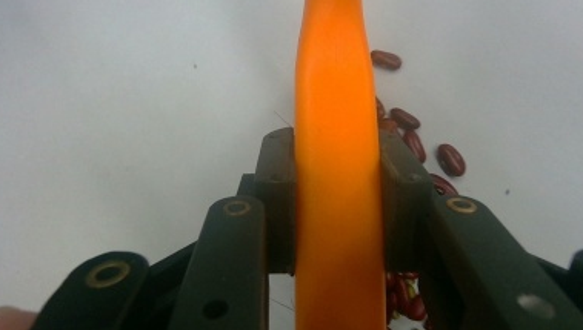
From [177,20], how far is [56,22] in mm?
72

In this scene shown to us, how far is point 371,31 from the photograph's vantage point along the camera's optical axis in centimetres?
16.6

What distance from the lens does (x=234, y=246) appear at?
0.206ft

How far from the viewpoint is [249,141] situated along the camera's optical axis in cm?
16.5

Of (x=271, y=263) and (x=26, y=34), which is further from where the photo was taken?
(x=26, y=34)

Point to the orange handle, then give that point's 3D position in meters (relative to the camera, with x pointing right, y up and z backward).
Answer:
[336, 129], at (0.012, 0.009, -0.087)

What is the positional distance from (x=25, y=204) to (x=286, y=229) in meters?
0.165

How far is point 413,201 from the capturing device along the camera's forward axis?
0.077 metres

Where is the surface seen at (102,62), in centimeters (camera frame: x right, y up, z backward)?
(-10.3, 5.6, -18.4)

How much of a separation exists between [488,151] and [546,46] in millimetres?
60

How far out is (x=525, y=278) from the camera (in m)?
0.052

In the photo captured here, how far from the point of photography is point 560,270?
0.203 ft

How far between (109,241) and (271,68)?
0.117m

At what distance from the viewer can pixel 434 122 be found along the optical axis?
0.155 meters

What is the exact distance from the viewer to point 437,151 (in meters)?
0.152

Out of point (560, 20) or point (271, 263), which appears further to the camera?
point (560, 20)

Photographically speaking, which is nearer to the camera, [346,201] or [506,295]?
[506,295]

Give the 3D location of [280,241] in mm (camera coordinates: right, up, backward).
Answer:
(-2, -18, -80)
